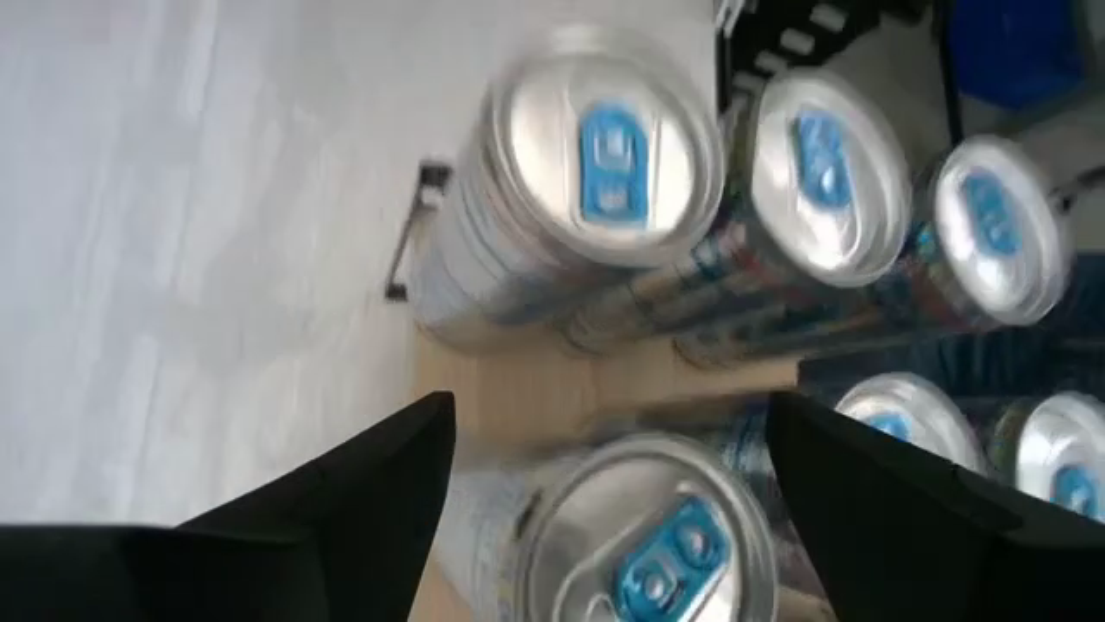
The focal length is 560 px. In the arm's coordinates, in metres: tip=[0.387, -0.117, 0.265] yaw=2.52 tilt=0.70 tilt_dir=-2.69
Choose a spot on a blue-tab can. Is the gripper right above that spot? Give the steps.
Blue-tab can: at (643, 531)
Going straight down, the gripper lands at: (414, 444)
Gap right in the image ≈ 0.003 m
Gap up in the image ≈ -0.021 m
Image right, in the arm's axes = (cos(yaw), sin(yaw)) = (cos(2.52), sin(2.52)) = (-0.813, 0.582)
Image up, in the arm's axes = (-sin(yaw), cos(yaw)) = (-0.582, -0.813)
Move = gap right * image right + gap up * image up = 0.003 * (-0.813, 0.582) + (-0.021) * (-0.582, -0.813) = (0.010, 0.019) m
New position = tip + move = (0.387, -0.117) + (0.010, 0.019) = (0.397, -0.098) m
Length of the move = sqrt(0.010^2 + 0.019^2) = 0.021 m
Lined up (within 0.02 m)? 0.021 >= 0.02, so no
